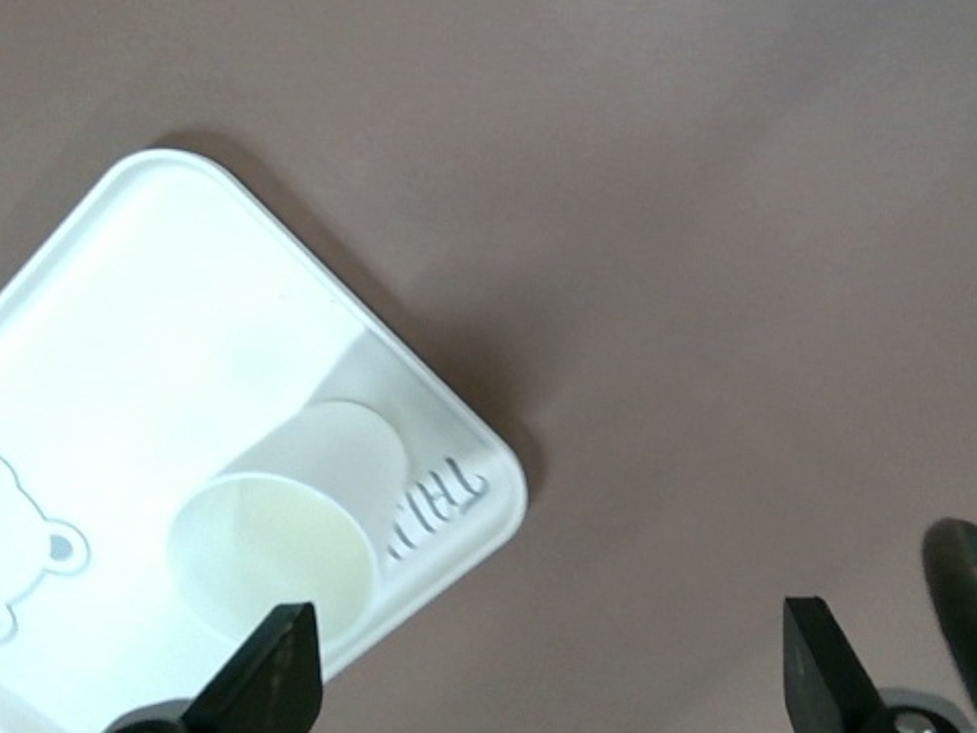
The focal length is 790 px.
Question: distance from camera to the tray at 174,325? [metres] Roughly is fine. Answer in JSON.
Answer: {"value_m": 0.33}

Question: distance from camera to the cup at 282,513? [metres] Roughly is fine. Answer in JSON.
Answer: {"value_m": 0.31}

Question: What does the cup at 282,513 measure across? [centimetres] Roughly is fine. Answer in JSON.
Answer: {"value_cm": 10}

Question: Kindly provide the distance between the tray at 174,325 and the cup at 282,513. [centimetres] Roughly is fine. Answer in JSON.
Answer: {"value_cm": 9}

